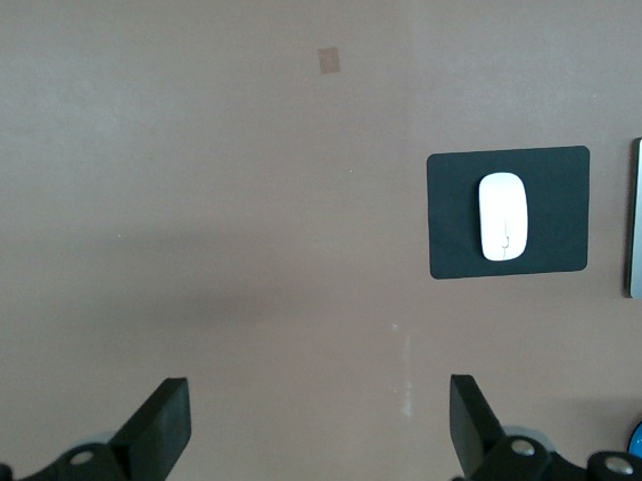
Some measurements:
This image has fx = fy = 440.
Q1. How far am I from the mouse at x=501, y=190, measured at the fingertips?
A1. My estimate: 441 mm.

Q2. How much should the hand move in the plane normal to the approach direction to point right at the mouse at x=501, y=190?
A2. Go 198 mm to the right and 62 mm up.

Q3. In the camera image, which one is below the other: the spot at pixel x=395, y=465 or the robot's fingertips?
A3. The spot at pixel x=395, y=465 appears below the robot's fingertips in the camera image.

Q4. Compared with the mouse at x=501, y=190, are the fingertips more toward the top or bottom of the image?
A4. The fingertips are nearer the bottom of the image than the mouse at x=501, y=190.

